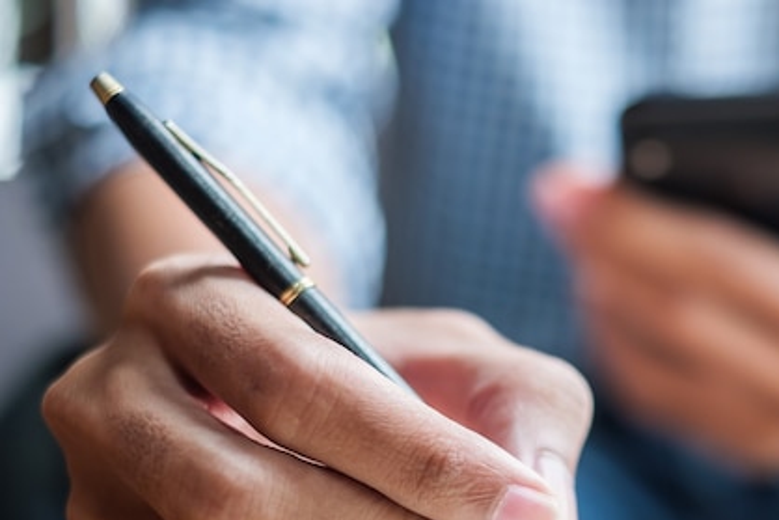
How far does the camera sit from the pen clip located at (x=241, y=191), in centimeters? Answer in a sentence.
The pen clip located at (x=241, y=191) sits 34.8 cm from the camera.
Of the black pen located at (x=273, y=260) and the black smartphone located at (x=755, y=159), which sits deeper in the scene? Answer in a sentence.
Between the black pen located at (x=273, y=260) and the black smartphone located at (x=755, y=159), the greater distance from the camera belongs to the black smartphone.
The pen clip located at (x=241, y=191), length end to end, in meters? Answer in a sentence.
A ruler laid along the pen clip located at (x=241, y=191) would read about 0.037 m.
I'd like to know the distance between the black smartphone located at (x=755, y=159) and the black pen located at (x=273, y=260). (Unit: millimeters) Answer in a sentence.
The straight-line distance between the black smartphone located at (x=755, y=159) and the black pen located at (x=273, y=260) is 262 mm.
